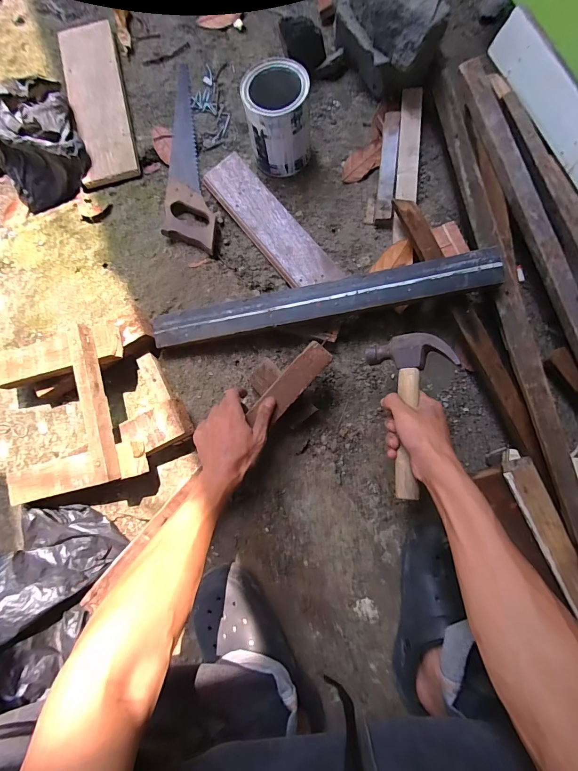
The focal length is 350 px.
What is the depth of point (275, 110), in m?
0.565
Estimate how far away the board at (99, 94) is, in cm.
70.9
